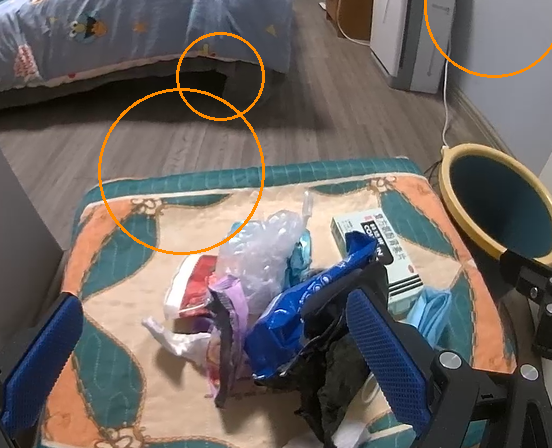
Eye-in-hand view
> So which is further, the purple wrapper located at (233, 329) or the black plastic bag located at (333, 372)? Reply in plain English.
The purple wrapper, by depth.
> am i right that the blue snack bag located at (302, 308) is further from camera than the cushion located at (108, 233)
no
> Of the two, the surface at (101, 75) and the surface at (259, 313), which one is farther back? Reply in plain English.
The surface at (101, 75) is further.
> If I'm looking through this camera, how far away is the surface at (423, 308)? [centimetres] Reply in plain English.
Estimated at 30.0 cm.
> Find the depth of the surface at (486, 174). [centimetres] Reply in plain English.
Roughly 51.7 cm from the viewpoint.
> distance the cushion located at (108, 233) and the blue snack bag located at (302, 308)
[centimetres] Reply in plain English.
They're about 28.0 cm apart.
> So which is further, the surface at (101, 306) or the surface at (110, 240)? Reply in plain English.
That would be the surface at (110, 240).
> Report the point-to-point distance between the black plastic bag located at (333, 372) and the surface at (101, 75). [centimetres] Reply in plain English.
112.3 cm or so.
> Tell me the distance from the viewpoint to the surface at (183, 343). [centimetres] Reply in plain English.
29.1 cm, roughly.
